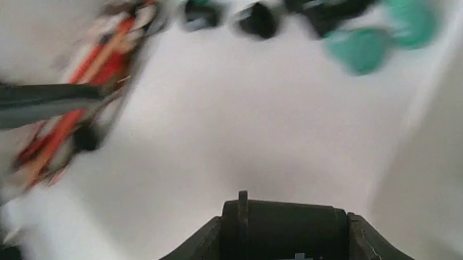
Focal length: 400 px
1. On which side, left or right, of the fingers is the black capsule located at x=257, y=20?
left
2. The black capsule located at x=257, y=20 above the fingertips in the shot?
yes
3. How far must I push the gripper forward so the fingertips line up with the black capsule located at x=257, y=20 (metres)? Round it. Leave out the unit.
0.28
